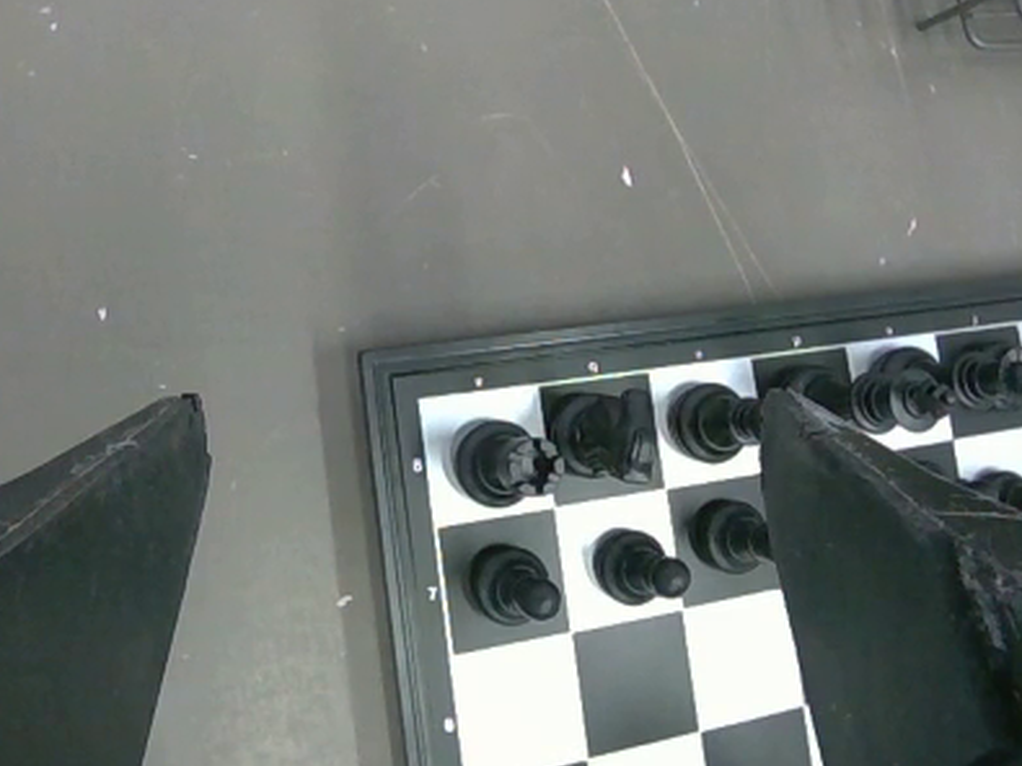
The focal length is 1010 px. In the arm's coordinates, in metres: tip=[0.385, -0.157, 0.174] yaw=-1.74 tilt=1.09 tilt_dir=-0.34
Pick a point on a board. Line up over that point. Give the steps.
Board: at (609, 756)
Where the gripper would land: (325, 455)
Offset right in the image ≈ 0.079 m
Offset up in the image ≈ -0.085 m
Image right, in the arm's axes = (cos(yaw), sin(yaw)) = (cos(-1.74), sin(-1.74)) = (-0.168, -0.986)
Image up, in the arm's axes = (-sin(yaw), cos(yaw)) = (0.986, -0.168)
Move = offset right × image right + offset up × image up = 0.079 × (-0.168, -0.986) + (-0.085) × (0.986, -0.168) = (-0.097, -0.064) m
Target = tip + move = (0.385, -0.157) + (-0.097, -0.064) = (0.288, -0.221) m
Distance to move = √((-0.097)² + (-0.064)²) = 0.116 m
Lined up before moving (within 0.02 m)? 0.116 ≥ 0.02, so no
